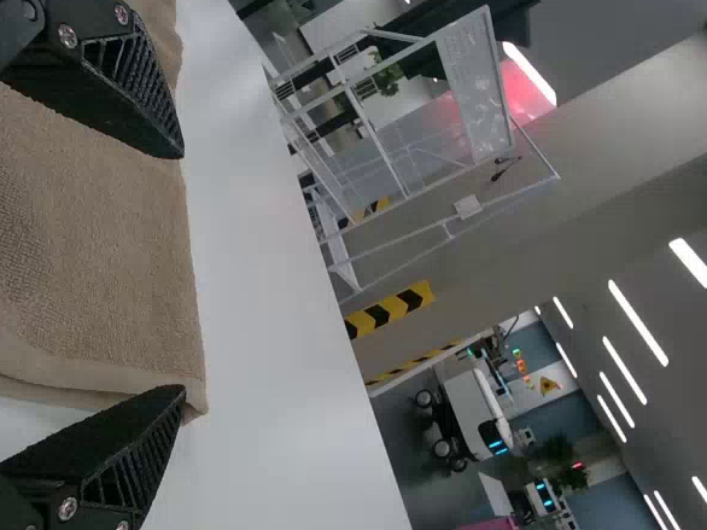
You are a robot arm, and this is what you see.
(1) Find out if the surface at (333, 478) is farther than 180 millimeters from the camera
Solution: Yes.
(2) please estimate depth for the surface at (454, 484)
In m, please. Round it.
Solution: 4.53 meters.
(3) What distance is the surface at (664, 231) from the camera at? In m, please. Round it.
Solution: 2.61 meters.
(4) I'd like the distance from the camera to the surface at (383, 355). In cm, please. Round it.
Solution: 284 centimeters.
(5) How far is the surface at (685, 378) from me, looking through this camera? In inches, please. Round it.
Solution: 203 inches.
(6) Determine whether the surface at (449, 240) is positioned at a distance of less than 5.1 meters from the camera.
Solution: Yes.
